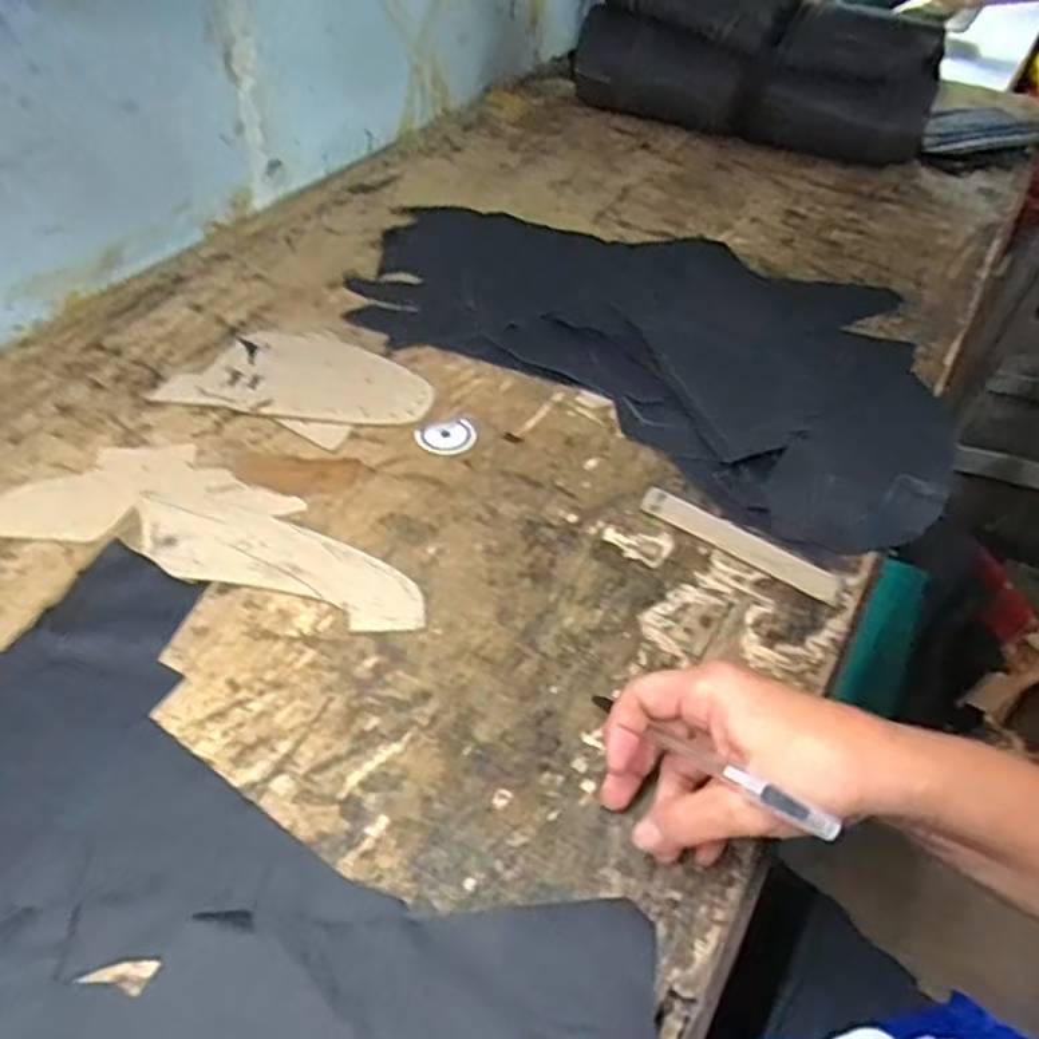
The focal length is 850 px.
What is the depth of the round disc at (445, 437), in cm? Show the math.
Edge pixels: (416, 444), (477, 432)
Physical size ≈ 4.2 cm
Size in the image = sqrt((477 - 416)^2 + (444 - 432)^2) = 62 px
Depth = focal length * physical size / size in the image = 850 * 4.2 / 62 = 57.6 cm
